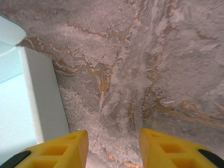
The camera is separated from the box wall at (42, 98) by 12.1 cm.
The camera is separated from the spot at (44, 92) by 12.6 cm.
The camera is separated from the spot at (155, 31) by 13.1 cm.
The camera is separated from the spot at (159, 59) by 12.8 cm.
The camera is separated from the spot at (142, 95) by 12.9 cm.
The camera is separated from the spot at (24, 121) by 16.1 cm.
